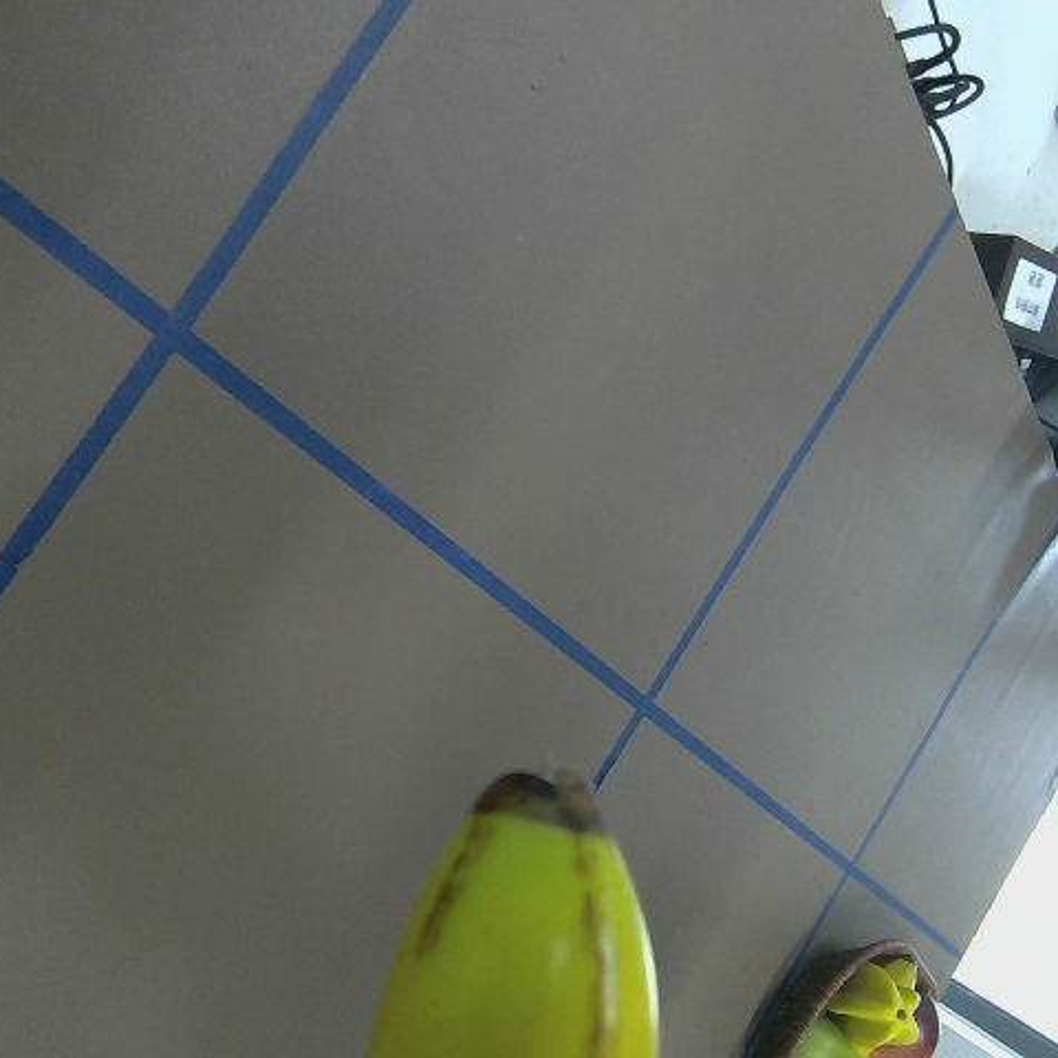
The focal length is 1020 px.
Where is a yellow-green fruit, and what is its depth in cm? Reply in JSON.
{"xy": [525, 946], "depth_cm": 11.2}
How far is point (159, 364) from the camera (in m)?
0.388
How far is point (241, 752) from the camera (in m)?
0.466
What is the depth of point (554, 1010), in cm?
10.9
